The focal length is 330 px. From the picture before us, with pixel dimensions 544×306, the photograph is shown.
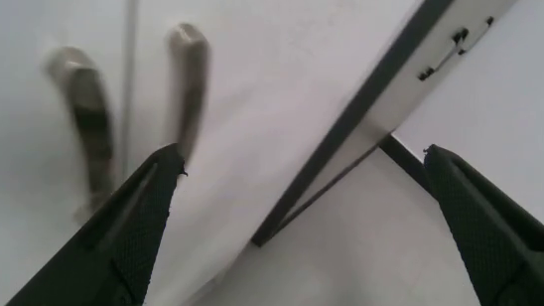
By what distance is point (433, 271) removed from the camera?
38.18 inches

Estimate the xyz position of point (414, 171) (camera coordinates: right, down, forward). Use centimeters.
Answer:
(51.5, 6.7, 115.7)

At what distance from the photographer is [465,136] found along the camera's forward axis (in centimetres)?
102.3

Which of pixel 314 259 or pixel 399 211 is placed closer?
pixel 314 259

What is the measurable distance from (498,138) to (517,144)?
2.02 inches

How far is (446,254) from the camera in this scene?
3.399ft

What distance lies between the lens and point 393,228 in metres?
1.001

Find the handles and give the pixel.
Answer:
(189, 83)

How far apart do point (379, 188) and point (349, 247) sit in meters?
0.275

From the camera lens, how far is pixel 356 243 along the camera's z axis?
90.8 centimetres

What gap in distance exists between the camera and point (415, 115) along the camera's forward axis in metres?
1.093

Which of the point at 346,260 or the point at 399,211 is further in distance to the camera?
the point at 399,211

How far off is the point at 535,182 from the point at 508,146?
0.134 m

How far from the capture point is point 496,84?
92.3 centimetres

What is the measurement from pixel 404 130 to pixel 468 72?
0.270 meters

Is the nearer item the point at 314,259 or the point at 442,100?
the point at 314,259

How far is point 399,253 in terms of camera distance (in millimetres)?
954

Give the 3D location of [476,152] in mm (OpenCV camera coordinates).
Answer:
(655, -2, 1020)
